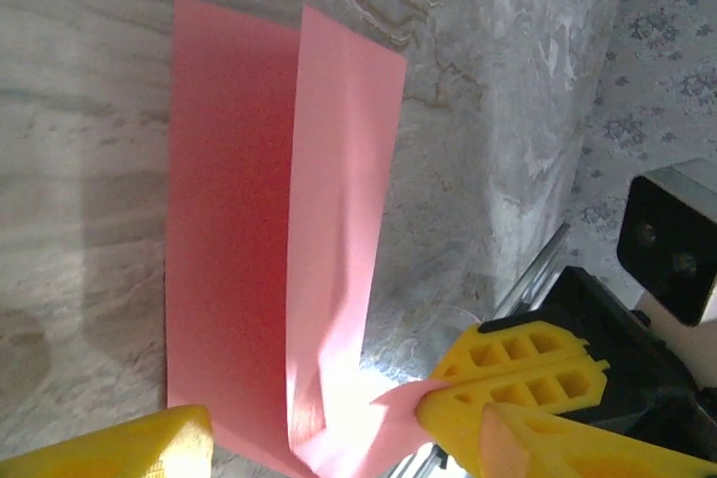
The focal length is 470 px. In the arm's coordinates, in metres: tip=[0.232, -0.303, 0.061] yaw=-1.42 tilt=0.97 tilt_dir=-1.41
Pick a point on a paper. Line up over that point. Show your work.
Paper: pixel (235, 229)
Going straight down, the gripper lands at: (195, 353)
Gap right in the image ≈ 0.015 m
Gap up in the image ≈ 0.028 m
Image right, in the arm's axes = (cos(yaw), sin(yaw)) = (cos(-1.42), sin(-1.42)) = (0.150, -0.989)
Image up, in the arm's axes = (-sin(yaw), cos(yaw)) = (0.989, 0.150)
Move = gap right × image right + gap up × image up = 0.015 × (0.150, -0.989) + 0.028 × (0.989, 0.150) = (0.030, -0.011) m
Goal = tip + move = (0.232, -0.303) + (0.030, -0.011) = (0.262, -0.314) m
Length of the move = √(0.030² + (-0.011)²) = 0.032 m
Already lined up (within 0.02 m)? 0.032 ≥ 0.02, so no
